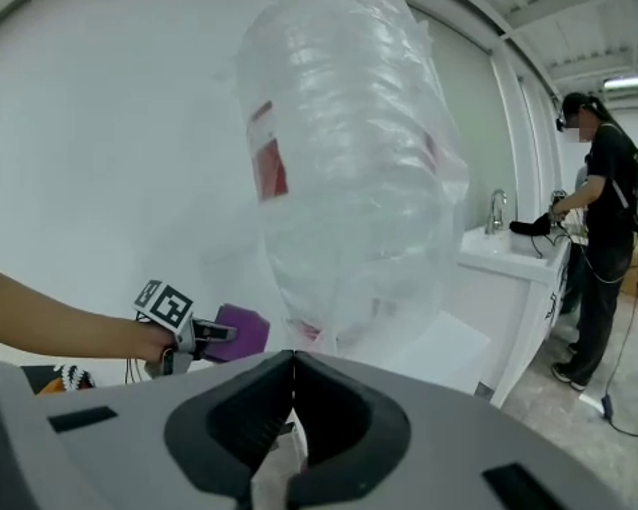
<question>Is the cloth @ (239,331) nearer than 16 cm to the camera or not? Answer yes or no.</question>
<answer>no</answer>
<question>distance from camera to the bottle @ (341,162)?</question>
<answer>approx. 0.174 m</answer>
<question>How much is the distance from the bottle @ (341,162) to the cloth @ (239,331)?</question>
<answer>approx. 0.367 m</answer>
